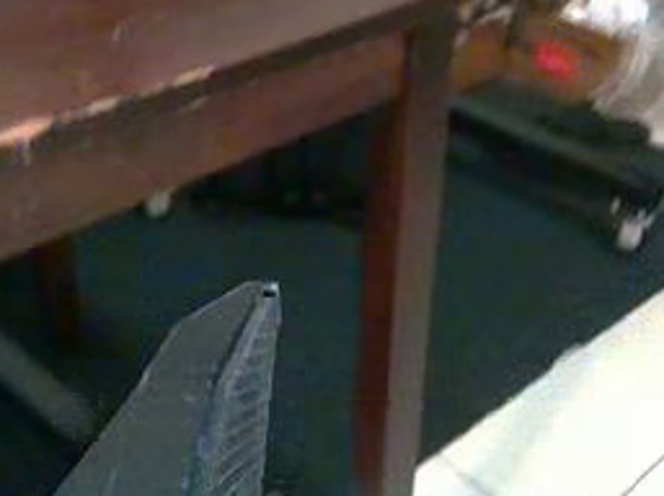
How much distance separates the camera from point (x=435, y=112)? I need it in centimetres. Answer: Around 64.3 centimetres
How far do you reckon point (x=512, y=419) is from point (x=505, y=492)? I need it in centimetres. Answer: Around 10.5 centimetres
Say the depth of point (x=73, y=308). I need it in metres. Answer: Around 1.204 metres
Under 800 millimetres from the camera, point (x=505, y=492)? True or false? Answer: False
